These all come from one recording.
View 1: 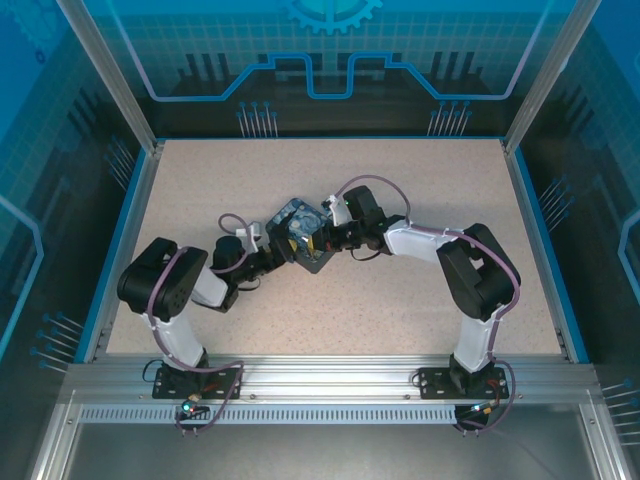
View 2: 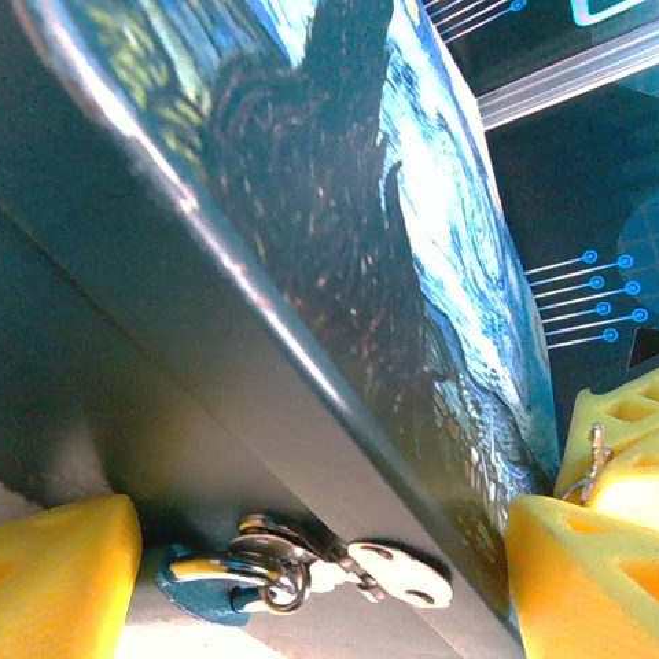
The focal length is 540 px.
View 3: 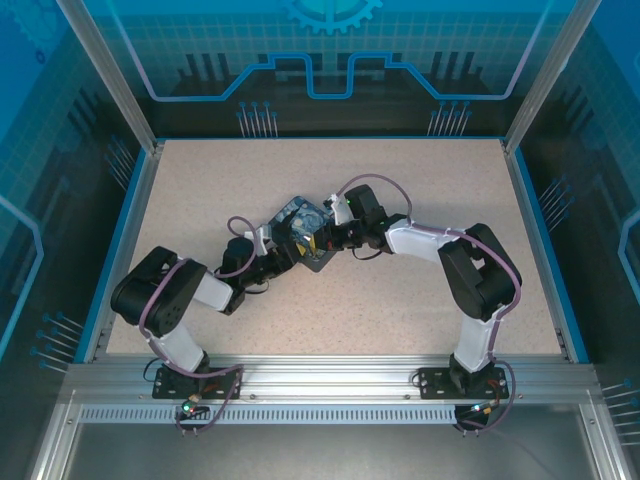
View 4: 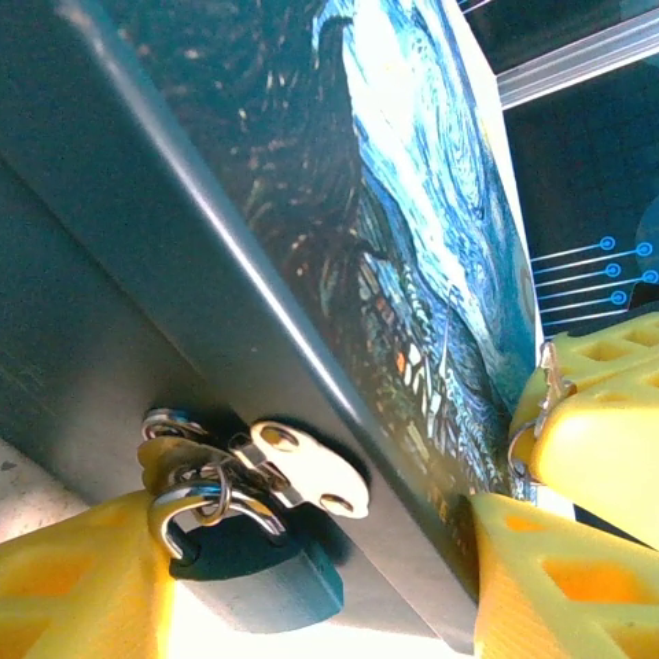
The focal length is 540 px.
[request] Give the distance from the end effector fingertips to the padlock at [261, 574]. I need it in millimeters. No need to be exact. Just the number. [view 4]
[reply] 14
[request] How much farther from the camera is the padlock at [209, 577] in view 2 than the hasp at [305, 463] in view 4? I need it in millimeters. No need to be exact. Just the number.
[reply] 28
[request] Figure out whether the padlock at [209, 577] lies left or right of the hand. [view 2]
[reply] left
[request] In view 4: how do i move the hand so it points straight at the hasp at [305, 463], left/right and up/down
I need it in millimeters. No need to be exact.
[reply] left by 2, then up by 28
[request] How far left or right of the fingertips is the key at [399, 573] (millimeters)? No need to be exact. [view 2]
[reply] right by 12
